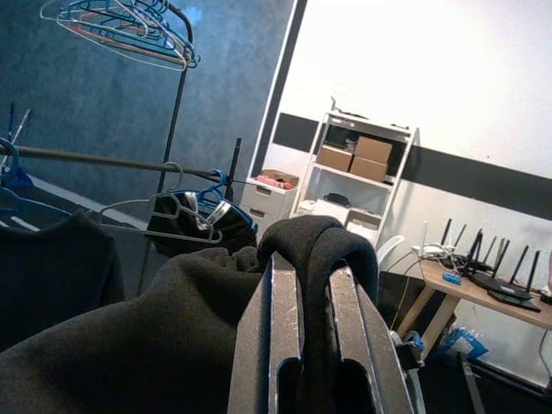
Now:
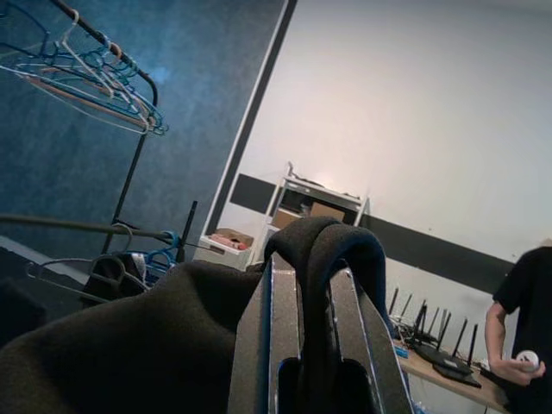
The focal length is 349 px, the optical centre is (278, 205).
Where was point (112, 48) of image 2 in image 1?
out of view
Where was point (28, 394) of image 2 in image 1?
on the gripper
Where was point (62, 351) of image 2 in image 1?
on the gripper
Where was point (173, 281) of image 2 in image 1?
on the gripper
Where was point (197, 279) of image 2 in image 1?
on the gripper
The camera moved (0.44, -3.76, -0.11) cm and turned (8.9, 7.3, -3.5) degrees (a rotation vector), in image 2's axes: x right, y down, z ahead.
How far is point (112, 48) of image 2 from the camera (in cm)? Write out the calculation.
In image 1: out of view, so can't triangulate
Depth ≈ 90.4 cm
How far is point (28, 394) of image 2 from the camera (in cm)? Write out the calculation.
In image 1: it moves with the camera, so can't triangulate
Depth ≈ 9.9 cm
